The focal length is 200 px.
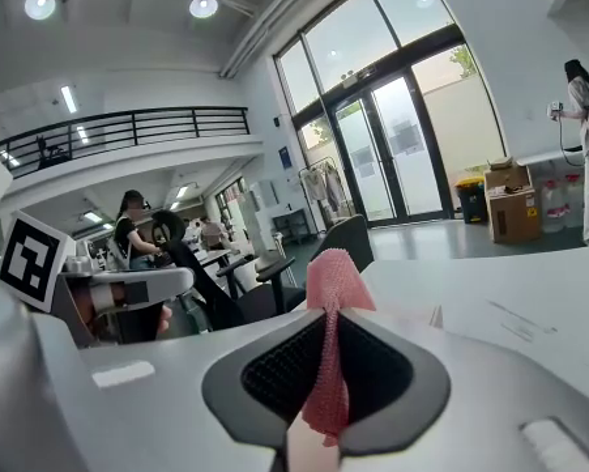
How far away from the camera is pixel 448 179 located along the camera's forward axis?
6.991ft

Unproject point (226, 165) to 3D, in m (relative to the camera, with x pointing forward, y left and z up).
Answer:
(5.195, 1.892, 1.864)

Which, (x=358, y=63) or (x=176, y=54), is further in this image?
(x=176, y=54)

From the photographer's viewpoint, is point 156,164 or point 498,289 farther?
point 156,164

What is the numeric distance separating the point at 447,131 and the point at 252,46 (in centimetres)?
416.2

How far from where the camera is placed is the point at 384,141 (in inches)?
102.95

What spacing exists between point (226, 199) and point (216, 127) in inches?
94.12

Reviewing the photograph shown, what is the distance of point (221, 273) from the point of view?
138.2 cm

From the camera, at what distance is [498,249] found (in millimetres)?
1232

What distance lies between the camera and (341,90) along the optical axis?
8.936 feet

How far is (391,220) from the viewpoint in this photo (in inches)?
119.66

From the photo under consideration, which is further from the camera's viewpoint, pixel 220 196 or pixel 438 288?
pixel 220 196

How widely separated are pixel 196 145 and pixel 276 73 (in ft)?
7.45

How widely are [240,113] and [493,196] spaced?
5.11 m

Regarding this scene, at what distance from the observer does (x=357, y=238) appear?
41.83 inches

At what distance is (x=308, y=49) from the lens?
2.86 meters

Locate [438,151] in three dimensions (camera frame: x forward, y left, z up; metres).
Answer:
(2.086, -1.923, 1.142)

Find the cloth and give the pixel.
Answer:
(332, 317)
